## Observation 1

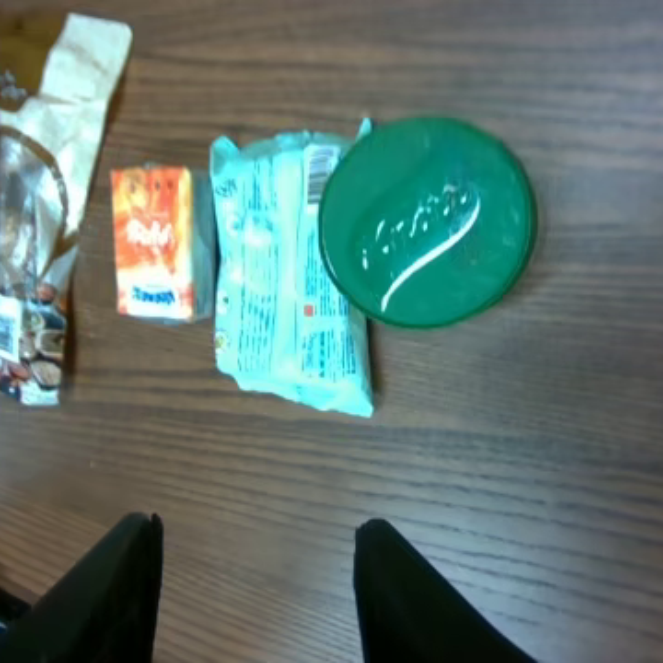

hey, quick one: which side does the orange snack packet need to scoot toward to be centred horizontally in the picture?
Right
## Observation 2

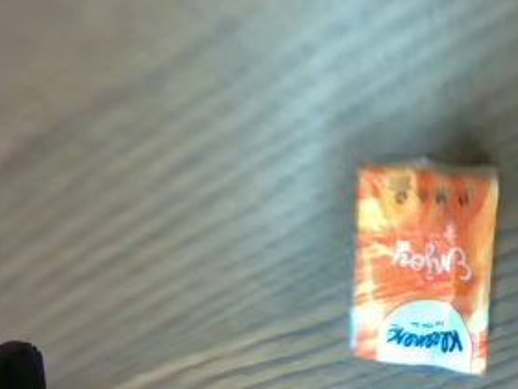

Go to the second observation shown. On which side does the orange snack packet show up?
Right
